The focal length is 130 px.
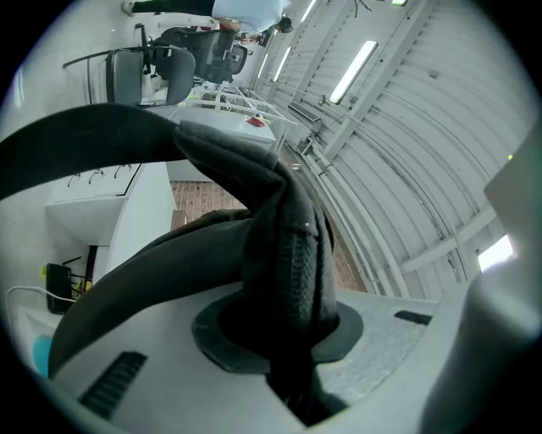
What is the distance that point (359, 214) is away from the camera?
1348 mm

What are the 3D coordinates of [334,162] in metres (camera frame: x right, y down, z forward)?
(1.093, -0.920, 1.987)

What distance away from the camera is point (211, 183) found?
4.111ft

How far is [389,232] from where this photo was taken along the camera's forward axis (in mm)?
1258

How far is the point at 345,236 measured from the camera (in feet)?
4.957

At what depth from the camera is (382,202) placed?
1.345 meters

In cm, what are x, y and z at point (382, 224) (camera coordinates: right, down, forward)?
(142.7, 11.2, 134.7)

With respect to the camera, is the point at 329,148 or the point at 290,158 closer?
the point at 329,148

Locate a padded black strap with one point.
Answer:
(291,253)

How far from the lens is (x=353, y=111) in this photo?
4.394 feet

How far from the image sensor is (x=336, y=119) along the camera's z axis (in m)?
1.827

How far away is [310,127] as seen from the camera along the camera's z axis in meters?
2.046

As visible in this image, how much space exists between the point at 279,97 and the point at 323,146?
2652mm

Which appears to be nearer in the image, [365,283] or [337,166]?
[365,283]

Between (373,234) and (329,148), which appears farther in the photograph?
(329,148)

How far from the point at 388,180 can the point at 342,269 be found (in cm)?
125.1

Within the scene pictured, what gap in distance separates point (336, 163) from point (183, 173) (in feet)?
7.201

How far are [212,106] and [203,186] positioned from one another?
2.919 feet
